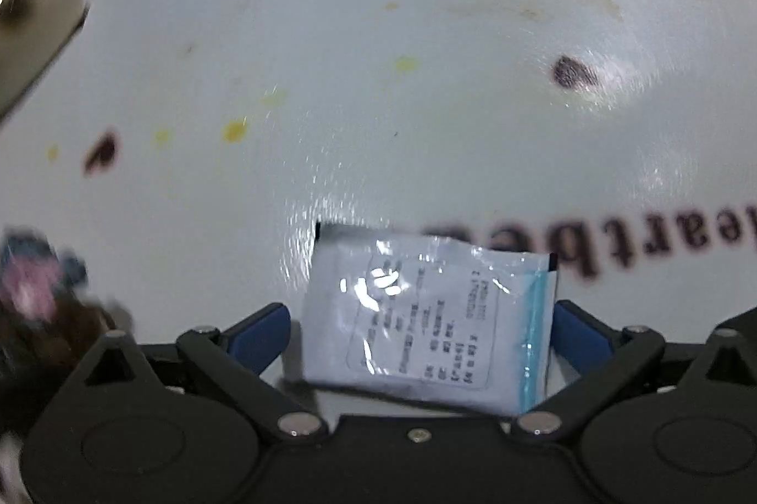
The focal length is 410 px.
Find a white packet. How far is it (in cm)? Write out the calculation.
Location: (409, 316)
Edges: (415, 399), (442, 237)
Size in the image = √((442 - 415)² + (399 - 237)²) = 164 px
Physical size ≈ 6.0 cm
Distance = focal length × physical size / size in the image = 410 × 6.0 / 164 = 15.0 cm
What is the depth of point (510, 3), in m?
0.242
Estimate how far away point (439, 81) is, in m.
0.208
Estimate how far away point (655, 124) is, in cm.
19.5
